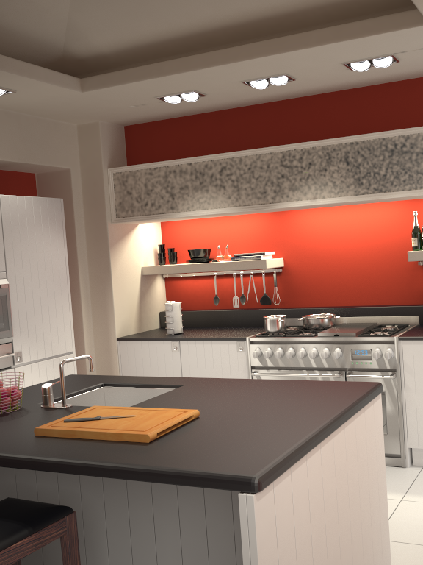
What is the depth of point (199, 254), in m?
6.328
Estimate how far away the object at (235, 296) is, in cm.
642.5
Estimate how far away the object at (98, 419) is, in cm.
277.3
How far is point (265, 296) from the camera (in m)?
6.254
